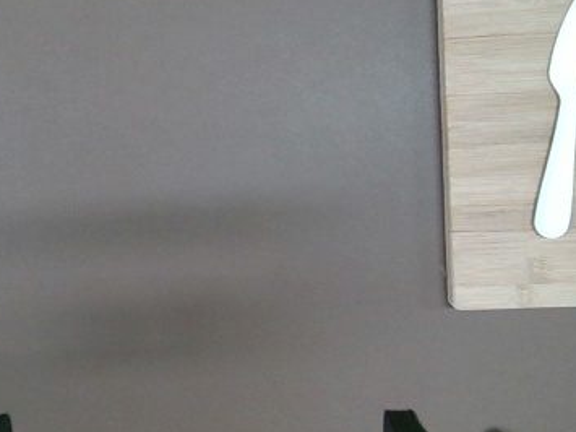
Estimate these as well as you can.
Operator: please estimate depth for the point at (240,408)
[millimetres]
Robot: Approx. 470 mm
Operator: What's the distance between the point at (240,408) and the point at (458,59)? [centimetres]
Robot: Approx. 29.3 cm
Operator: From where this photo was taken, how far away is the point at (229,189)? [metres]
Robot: Approx. 0.454 m
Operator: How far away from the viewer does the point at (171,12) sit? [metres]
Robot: Approx. 0.441 m
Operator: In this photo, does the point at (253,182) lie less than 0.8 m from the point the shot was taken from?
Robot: Yes
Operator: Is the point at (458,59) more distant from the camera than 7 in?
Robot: Yes
